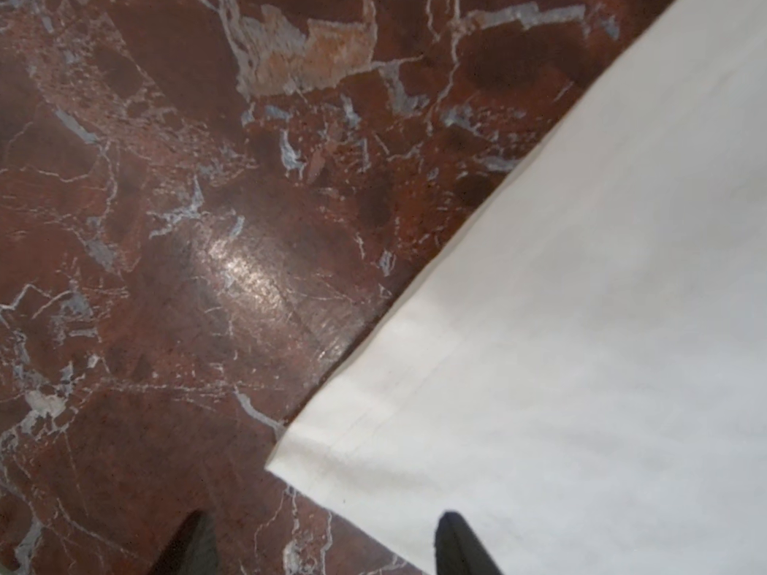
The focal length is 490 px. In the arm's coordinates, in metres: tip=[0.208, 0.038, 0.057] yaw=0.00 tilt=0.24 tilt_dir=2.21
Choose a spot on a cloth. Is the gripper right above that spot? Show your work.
Cloth: pixel (700, 370)
Going straight down, the gripper lands at: (351, 397)
Error right in the picture ≈ 0.090 m
Error up in the picture ≈ 0.015 m
Picture right, in the arm's axes = (cos(yaw), sin(yaw)) = (cos(0.00), sin(0.00)) = (1.000, 0.000)
Picture up, in the arm's axes = (-sin(yaw), cos(yaw)) = (0.000, 1.000)
Move = error right × picture right + error up × picture up = 0.090 × (1.000, 0.000) + 0.015 × (0.000, 1.000) = (0.090, 0.015) m
New position = tip + move = (0.208, 0.038) + (0.090, 0.015) = (0.298, 0.053) m
Length of the move = √(0.090² + 0.015²) = 0.091 m
Lined up (within 0.02 m)? 0.091 ≥ 0.02, so no
